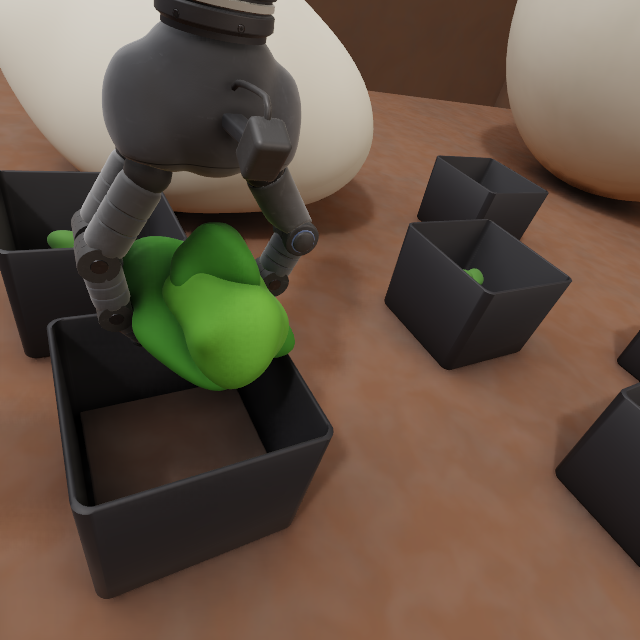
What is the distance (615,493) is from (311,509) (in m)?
0.291

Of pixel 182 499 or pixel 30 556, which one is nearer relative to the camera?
pixel 182 499

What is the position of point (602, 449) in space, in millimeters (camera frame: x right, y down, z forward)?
(272, 125, 442)

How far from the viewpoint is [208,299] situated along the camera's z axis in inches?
10.73

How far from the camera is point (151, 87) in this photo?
22.5 centimetres

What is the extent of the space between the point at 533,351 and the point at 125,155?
0.612 m

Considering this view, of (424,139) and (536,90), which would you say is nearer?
(536,90)

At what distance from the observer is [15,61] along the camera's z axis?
0.595 m

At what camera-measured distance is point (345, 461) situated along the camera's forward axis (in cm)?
45.1

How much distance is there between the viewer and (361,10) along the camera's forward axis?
3.105 m

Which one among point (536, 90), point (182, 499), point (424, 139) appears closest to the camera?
point (182, 499)

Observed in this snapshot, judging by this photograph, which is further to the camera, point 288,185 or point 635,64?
point 635,64

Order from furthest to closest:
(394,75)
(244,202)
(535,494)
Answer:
(394,75)
(244,202)
(535,494)

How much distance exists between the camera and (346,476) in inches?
17.23

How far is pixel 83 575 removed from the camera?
32.7 centimetres

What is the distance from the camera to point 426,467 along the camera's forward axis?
1.532 feet

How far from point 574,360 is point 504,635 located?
0.436 metres

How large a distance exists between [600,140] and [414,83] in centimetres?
296.0

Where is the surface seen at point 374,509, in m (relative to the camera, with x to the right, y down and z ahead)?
(0.050, 0.172, 0.418)

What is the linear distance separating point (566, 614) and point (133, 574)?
0.347 m

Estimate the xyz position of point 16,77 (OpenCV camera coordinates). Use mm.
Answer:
(-404, -323, 611)

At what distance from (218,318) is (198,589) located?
0.213m

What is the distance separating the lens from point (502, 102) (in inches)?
162.16
